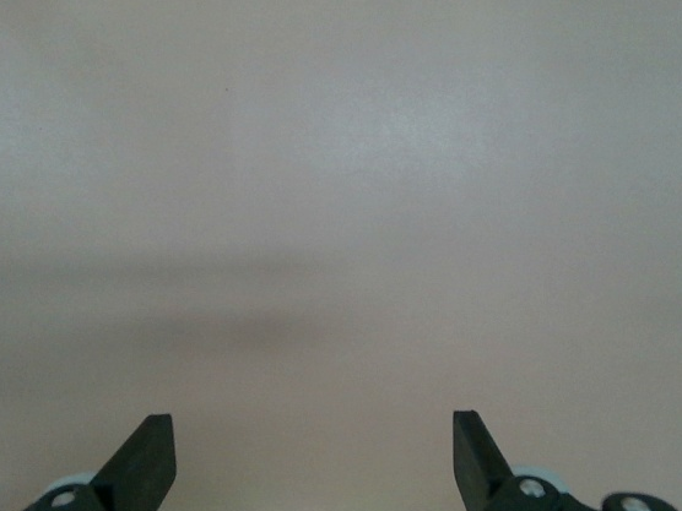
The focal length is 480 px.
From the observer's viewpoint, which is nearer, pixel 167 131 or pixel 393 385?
pixel 167 131

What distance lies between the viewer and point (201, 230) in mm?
635

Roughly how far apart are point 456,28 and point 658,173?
339mm

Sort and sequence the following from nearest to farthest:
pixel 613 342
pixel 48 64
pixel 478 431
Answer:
1. pixel 478 431
2. pixel 48 64
3. pixel 613 342

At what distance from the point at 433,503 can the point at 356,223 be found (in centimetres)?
43.1

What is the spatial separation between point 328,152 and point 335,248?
128 mm

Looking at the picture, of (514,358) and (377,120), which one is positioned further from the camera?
(514,358)

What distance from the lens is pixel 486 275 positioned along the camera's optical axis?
0.654 metres

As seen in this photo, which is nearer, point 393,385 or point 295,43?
point 295,43

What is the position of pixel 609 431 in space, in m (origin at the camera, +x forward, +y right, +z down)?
(0.693, 0.394, 0.260)

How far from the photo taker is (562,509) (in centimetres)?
10.1

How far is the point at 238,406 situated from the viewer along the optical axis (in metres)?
0.673

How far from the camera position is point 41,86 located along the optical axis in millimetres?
603

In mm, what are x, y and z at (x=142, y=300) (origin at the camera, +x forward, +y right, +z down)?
(647, -269, 62)

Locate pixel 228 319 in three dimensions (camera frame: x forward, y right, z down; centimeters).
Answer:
(65.4, -15.4, 8.7)

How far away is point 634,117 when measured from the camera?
2.054 feet

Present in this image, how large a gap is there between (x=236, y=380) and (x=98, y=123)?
389 millimetres

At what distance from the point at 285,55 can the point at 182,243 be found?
0.281 meters

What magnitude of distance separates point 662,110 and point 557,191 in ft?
0.581

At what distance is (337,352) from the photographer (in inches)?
26.17

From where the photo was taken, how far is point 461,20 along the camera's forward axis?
603 mm

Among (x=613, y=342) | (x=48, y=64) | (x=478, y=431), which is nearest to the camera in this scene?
(x=478, y=431)

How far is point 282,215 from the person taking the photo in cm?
63.5
